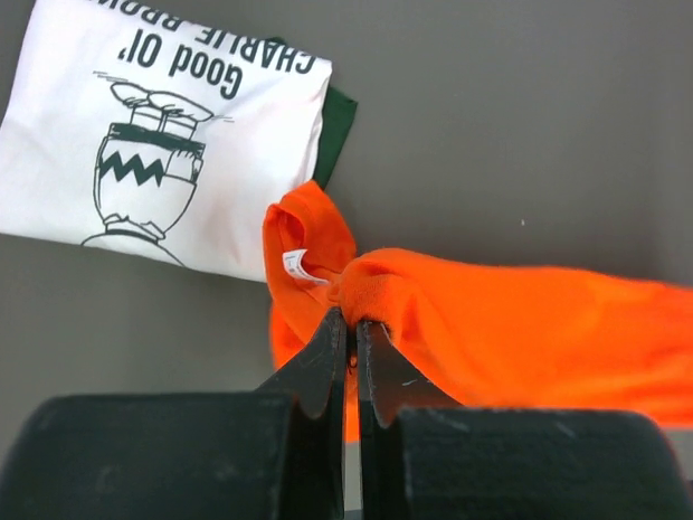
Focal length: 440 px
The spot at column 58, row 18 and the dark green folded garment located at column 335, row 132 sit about 25 cm from each other.
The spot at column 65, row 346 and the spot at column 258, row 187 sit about 22 cm from each other.
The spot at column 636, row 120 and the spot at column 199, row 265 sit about 53 cm from each other.
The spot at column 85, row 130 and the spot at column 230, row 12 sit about 18 cm from each other.
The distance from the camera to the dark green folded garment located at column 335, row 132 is 43 cm.
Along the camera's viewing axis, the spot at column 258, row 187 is 38 cm out.
